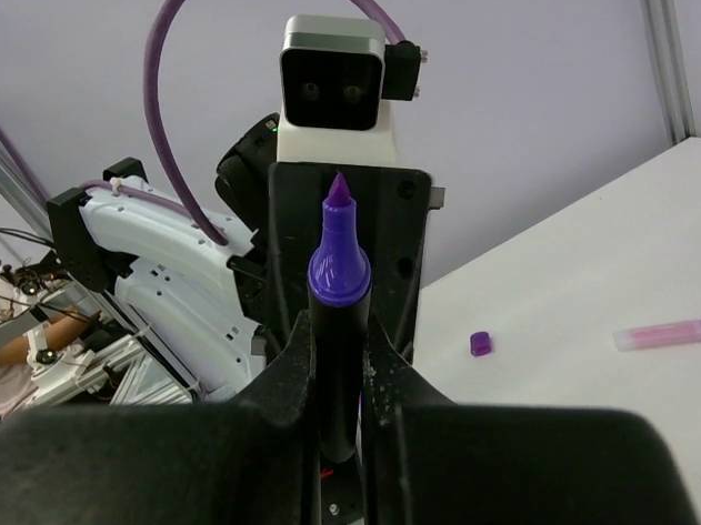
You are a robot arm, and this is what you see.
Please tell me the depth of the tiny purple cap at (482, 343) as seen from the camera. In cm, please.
56.9
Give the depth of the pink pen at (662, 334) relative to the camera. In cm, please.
44.9
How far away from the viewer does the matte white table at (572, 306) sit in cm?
55.7
